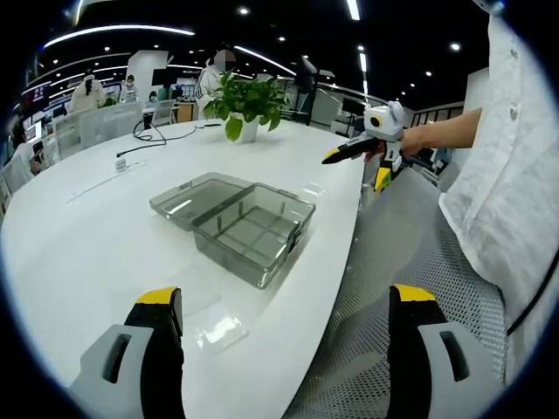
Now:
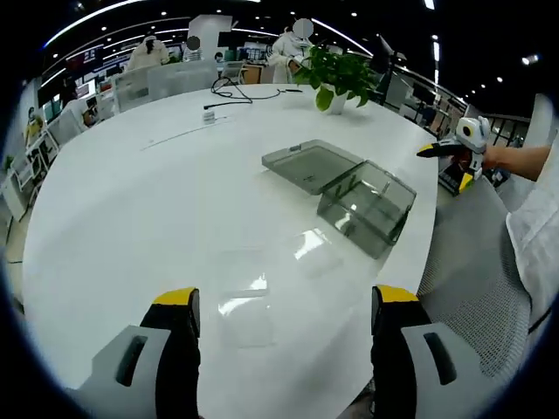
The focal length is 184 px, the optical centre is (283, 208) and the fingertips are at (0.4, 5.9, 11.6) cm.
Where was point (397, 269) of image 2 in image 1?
[296, 295]
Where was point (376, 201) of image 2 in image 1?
[273, 223]
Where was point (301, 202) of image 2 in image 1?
[184, 241]
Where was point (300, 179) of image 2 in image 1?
[179, 217]
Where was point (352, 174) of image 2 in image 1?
[238, 201]
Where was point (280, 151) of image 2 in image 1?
[169, 191]
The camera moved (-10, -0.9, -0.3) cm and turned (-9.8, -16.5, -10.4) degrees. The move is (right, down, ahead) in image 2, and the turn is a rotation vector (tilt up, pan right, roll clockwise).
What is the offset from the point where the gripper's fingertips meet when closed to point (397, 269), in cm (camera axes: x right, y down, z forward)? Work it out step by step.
In image 1: (296, 295)
Lens distortion: too large to triangulate
Depth ≈ 21.3 cm
Right of the camera ≈ 16.0 cm
Down from the camera ≈ 8.5 cm
Offset = (right, down, depth) - fingertips = (16.0, 8.5, 21.3) - (0.4, 5.9, 11.6) = (15.6, 2.6, 9.7) cm
Between the fingers? no
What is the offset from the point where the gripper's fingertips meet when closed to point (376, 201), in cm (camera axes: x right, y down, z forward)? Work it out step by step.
In image 1: (273, 223)
Lens distortion: too large to triangulate
Depth ≈ 30.9 cm
Right of the camera ≈ 17.1 cm
Down from the camera ≈ -1.4 cm
Offset = (right, down, depth) - fingertips = (17.1, -1.4, 30.9) - (0.4, 5.9, 11.6) = (16.7, -7.3, 19.3) cm
Between the fingers? no
